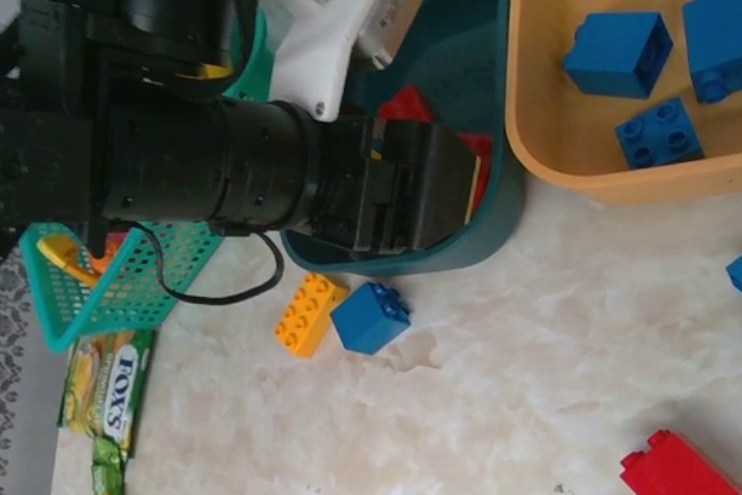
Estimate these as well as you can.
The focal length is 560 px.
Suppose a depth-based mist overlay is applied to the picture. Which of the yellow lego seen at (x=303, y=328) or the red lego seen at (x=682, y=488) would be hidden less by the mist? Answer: the red lego
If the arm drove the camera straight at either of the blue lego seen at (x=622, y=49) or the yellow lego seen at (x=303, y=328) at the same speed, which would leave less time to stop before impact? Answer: the blue lego
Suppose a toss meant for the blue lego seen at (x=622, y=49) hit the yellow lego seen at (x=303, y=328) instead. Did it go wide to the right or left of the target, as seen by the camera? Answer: left
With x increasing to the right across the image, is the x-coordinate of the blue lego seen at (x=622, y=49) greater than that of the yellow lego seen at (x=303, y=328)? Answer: yes
